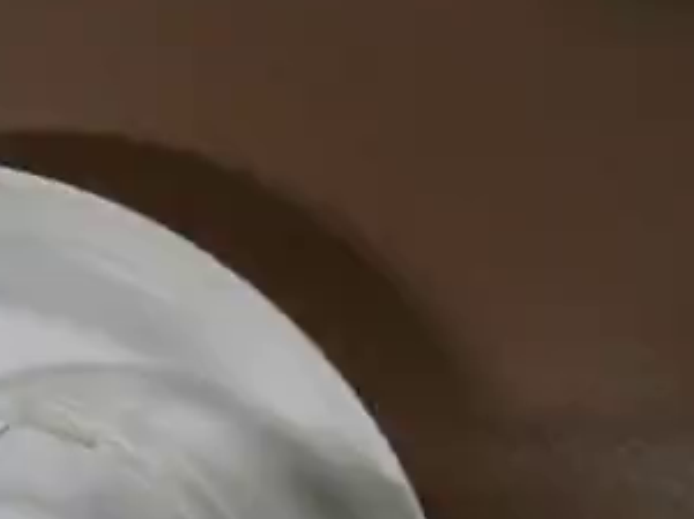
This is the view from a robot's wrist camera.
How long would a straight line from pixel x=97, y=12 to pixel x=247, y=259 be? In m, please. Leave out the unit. 0.050
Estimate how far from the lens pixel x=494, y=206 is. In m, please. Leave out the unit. 0.161
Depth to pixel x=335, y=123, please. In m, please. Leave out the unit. 0.158
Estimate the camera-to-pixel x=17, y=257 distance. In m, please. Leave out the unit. 0.142
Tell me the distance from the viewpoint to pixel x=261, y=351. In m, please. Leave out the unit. 0.142
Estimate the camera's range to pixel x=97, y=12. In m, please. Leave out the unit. 0.154
